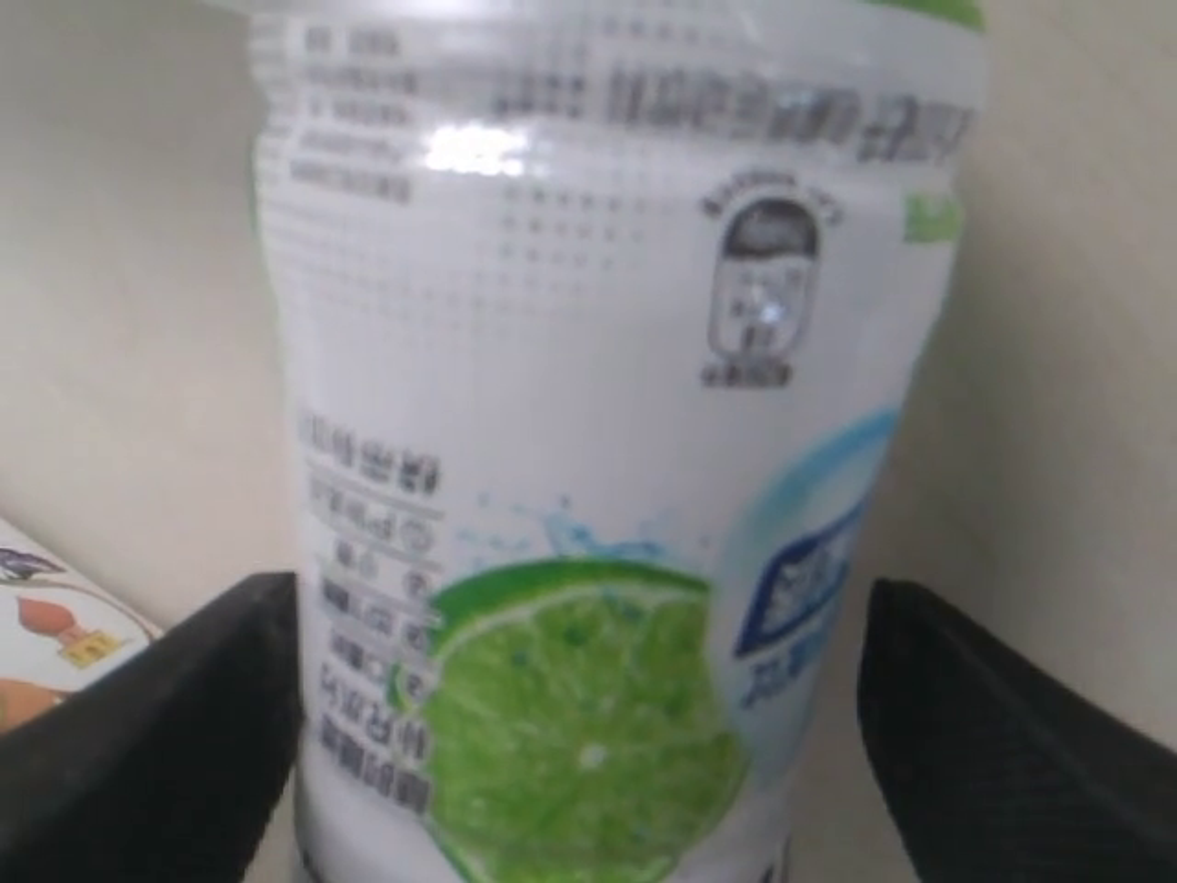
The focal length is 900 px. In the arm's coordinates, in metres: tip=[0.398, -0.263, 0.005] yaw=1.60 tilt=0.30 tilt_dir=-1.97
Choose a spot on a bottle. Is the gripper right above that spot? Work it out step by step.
Bottle: at (607, 462)
Going straight down, the gripper lands at: (597, 641)
Error right in the image ~ 0.011 m
Error up in the image ~ 0.038 m
Image right, in the arm's axes = (cos(yaw), sin(yaw)) = (cos(1.60), sin(1.60)) = (-0.029, 1.000)
Image up, in the arm's axes = (-sin(yaw), cos(yaw)) = (-1.000, -0.029)
Move = error right * image right + error up * image up = 0.011 * (-0.029, 1.000) + 0.038 * (-1.000, -0.029) = (-0.038, 0.010) m
New position = tip + move = (0.398, -0.263) + (-0.038, 0.010) = (0.360, -0.253) m
Length of the move = sqrt((-0.038)**2 + 0.010**2) = 0.039 m
Lined up (within 0.02 m)? 0.039 >= 0.02, so no
